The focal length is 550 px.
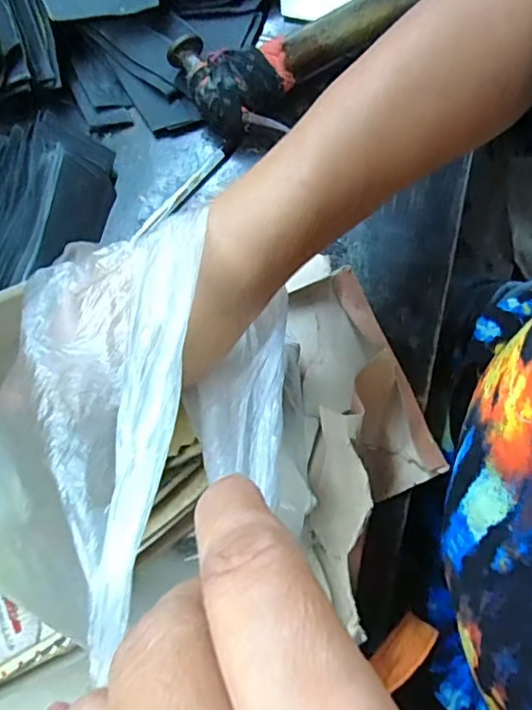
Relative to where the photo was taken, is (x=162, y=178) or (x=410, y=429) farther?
(x=162, y=178)

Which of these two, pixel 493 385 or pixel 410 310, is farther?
pixel 410 310

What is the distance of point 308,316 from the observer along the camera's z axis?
362 millimetres

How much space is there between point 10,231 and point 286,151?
0.209 metres

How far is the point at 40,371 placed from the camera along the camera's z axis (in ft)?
0.666

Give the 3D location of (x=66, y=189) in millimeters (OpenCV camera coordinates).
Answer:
(-134, -112, 368)

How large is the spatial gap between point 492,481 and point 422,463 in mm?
44

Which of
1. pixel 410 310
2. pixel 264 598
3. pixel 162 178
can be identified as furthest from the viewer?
pixel 162 178

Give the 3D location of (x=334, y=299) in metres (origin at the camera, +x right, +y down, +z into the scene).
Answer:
(0.045, -0.037, 0.356)

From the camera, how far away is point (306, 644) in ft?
0.299

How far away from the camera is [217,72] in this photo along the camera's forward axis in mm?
374

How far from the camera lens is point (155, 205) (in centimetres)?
39.7

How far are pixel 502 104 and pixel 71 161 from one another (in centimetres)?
27.9

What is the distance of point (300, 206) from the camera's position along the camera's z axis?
24.0 centimetres

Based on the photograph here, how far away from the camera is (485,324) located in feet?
1.282

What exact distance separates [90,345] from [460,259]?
1030 mm

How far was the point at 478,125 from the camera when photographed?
9.99 inches

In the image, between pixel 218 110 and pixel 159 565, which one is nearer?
pixel 159 565

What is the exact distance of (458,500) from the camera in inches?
12.34

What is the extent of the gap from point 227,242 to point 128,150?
0.219m

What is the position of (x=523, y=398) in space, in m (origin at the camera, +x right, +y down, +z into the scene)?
(0.126, 0.021, 0.263)

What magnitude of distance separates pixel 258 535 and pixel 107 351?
0.127 metres

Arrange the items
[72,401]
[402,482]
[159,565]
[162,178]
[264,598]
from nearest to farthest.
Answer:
[264,598]
[72,401]
[159,565]
[402,482]
[162,178]
